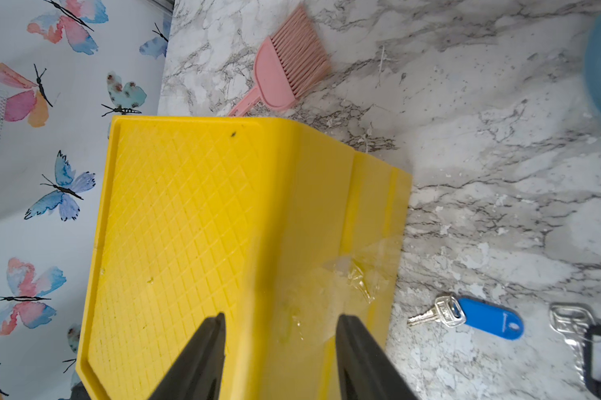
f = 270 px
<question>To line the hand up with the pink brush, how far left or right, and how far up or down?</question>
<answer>Right: 0.022 m / up: 0.056 m</answer>
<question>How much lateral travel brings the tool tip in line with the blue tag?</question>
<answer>Right: 0.188 m</answer>
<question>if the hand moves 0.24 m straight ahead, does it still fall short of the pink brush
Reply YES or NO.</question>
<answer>YES</answer>
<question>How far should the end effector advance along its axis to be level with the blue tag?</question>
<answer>Around 0.100 m</answer>
